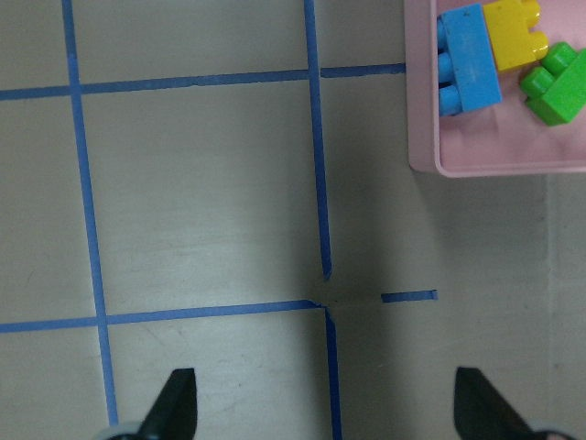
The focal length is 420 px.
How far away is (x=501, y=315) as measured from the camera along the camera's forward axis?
0.46 meters

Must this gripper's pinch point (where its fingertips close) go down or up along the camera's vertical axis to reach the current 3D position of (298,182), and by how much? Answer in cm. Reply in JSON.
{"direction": "up", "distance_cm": 9.8}

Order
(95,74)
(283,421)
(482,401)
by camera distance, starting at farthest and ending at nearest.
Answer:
(283,421), (95,74), (482,401)

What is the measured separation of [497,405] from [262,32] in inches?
16.13

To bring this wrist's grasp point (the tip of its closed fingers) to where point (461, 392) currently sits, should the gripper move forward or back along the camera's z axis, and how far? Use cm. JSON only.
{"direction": "back", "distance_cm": 2.2}

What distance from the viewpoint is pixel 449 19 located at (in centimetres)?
39.9

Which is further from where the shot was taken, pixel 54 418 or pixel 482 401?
pixel 54 418

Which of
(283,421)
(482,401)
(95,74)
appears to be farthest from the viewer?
(283,421)

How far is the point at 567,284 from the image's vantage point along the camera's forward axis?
0.46 meters

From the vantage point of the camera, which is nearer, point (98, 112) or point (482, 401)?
point (482, 401)

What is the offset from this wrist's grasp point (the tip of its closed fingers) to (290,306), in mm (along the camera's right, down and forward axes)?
(-17, 33, 293)

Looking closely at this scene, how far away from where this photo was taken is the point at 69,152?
1.440 ft

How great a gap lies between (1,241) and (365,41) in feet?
1.42

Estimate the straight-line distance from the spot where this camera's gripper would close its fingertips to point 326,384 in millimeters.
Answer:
324

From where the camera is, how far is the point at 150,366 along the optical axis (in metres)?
0.46

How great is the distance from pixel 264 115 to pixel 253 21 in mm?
96

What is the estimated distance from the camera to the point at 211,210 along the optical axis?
0.45m

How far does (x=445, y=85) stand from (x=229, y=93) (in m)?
0.22

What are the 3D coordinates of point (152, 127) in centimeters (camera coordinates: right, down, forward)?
(-14.8, -9.7, 43.8)

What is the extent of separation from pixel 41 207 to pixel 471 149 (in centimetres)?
45.2

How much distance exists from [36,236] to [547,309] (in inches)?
21.65

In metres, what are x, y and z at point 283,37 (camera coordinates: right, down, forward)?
(-0.012, -0.189, 0.434)

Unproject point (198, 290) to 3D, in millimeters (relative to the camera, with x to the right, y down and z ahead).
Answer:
(-103, 73, 451)

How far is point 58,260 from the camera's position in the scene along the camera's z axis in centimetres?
44.6

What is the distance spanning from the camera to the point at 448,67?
407mm

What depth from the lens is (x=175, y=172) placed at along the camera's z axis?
1.450 feet
